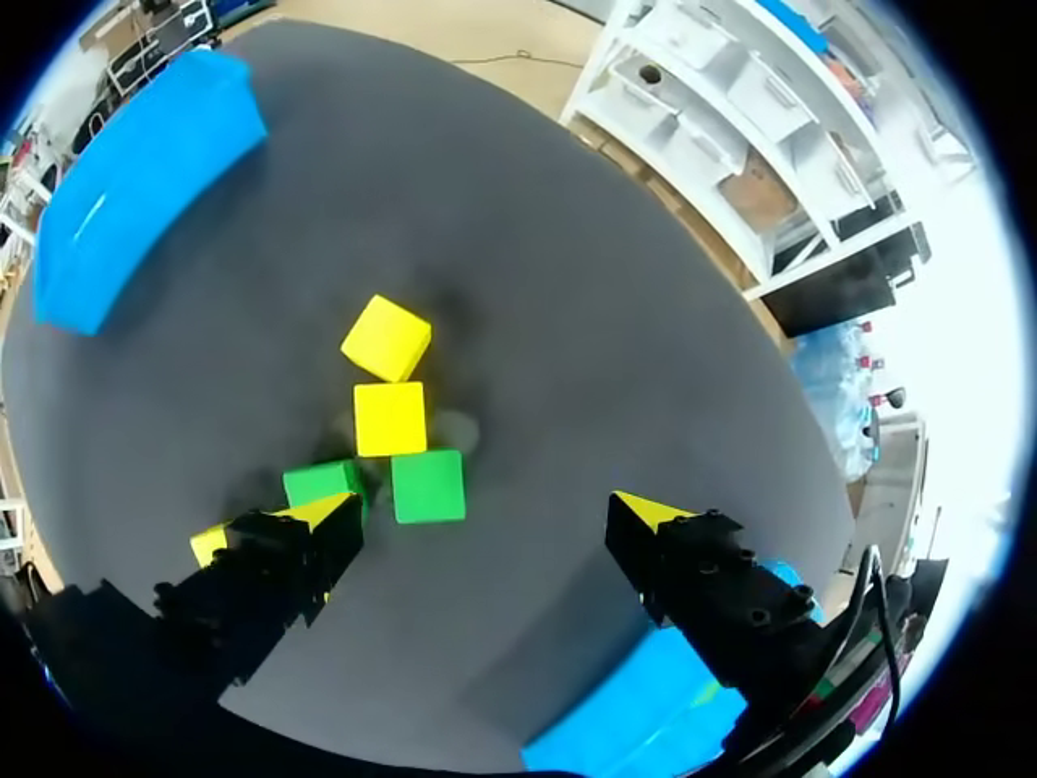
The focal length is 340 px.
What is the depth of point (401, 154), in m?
0.18
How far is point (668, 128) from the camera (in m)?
0.90
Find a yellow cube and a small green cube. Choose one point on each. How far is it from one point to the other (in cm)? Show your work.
Yellow cube: pixel (386, 341), depth ≈ 13.7 cm
Small green cube: pixel (426, 478), depth ≈ 13.2 cm
Offset in the image plane ≈ 5.9 cm
Depth offset = 13.7 − 13.2 = 0.5 cm
Total distance = √(offset in the image plane² + depth offset²) = √(5.9² + 0.5²) = 5.9 cm
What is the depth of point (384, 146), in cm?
18.2
